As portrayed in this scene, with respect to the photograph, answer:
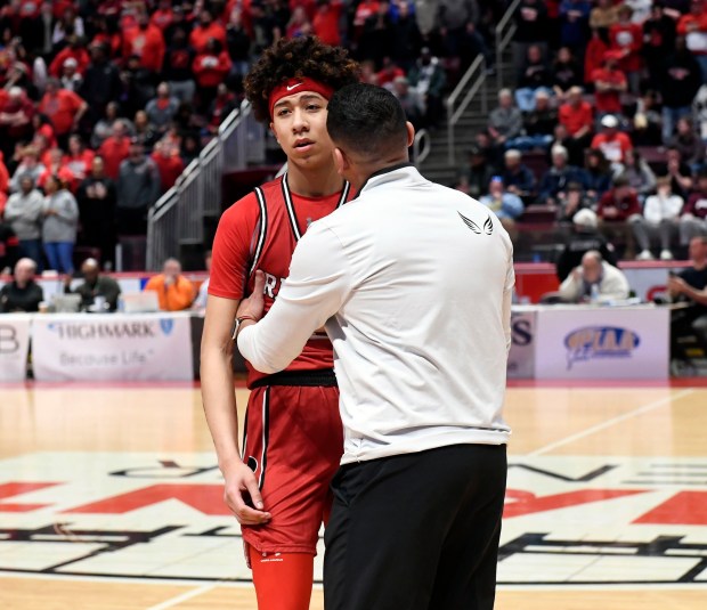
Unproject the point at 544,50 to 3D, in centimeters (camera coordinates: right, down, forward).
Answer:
(323, -430, 2380)

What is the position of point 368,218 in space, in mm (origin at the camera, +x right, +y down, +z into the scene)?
(36, -200, 3252)

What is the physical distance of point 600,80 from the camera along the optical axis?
22.0 meters

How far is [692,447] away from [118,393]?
24.8 ft

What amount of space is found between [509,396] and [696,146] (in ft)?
25.0

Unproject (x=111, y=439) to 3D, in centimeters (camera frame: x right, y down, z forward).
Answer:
(-211, 117, 1224)

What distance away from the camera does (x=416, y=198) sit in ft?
10.8

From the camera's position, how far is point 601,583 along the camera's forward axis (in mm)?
6586

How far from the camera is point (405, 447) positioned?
3176 mm

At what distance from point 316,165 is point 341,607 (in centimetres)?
138

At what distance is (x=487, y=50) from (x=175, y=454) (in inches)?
607

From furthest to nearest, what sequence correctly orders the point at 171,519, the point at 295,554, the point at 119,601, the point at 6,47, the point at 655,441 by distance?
1. the point at 6,47
2. the point at 655,441
3. the point at 171,519
4. the point at 119,601
5. the point at 295,554

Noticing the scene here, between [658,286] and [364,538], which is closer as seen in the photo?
[364,538]

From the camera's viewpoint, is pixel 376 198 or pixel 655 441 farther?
pixel 655 441

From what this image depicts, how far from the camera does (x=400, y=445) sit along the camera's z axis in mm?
3180

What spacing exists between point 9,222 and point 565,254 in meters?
9.90

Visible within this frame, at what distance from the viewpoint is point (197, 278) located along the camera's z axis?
20.4 metres

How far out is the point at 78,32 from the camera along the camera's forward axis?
2819cm

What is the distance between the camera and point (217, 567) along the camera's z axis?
23.3 ft

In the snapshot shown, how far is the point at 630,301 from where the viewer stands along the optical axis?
16469 mm

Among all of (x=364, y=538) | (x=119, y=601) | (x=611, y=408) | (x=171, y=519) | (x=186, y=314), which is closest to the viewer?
(x=364, y=538)

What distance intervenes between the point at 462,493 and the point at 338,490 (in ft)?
1.03

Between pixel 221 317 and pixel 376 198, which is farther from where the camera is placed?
pixel 221 317
